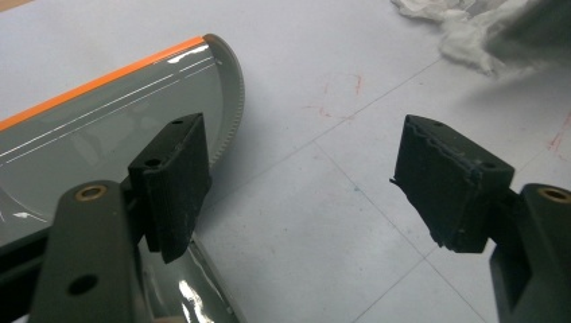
<question>What is the depth value of the dustpan near [101, 127]?
(1) 20.1 centimeters
(2) 42.1 centimeters</question>
<answer>(1) 20.1 centimeters</answer>
<question>From where this photo was taken, how far away is pixel [288, 148]?
(1) 18.6 centimeters
(2) 9.8 centimeters</question>
<answer>(1) 18.6 centimeters</answer>
<question>Does the camera see pixel [96, 23] at a greater distance than pixel [66, 175]?
(1) No
(2) Yes</question>
<answer>(2) Yes</answer>
<question>Give me the depth of pixel [393, 171].
(1) 12.2 centimeters
(2) 17.5 centimeters</question>
<answer>(2) 17.5 centimeters</answer>
<question>Along the optical axis, what's the offset from pixel [255, 255] to pixel [568, 108]?
(1) 6.5 centimeters
(2) 3.9 centimeters
(3) 10.8 centimeters
(4) 2.3 centimeters</question>
<answer>(2) 3.9 centimeters</answer>
